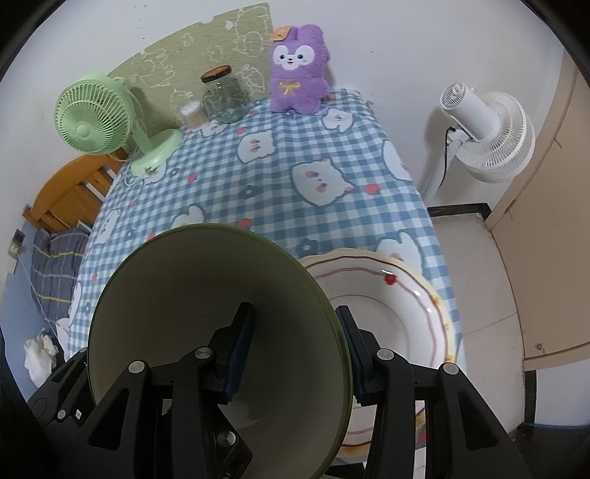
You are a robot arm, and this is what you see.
1. The purple plush toy @ 297,70 to the checked tablecloth @ 277,177, how far? Give it in cm. Leave out the unit.
25.1
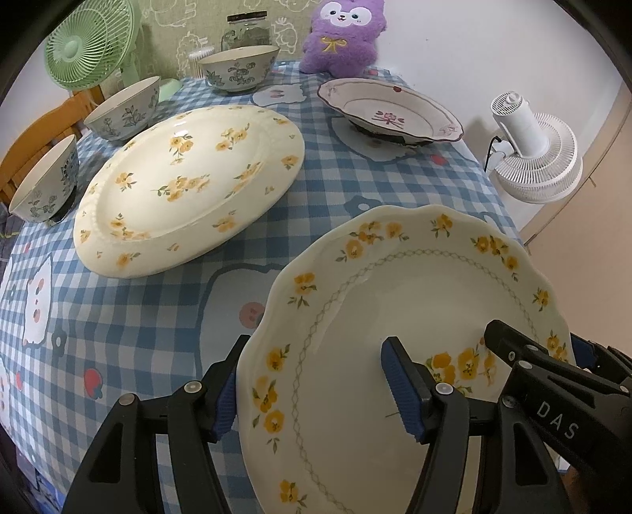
2. The surface at 309,186 to the blue checked cloth @ 130,316, how far? Give it in cm. Leave out the unit.
16.5
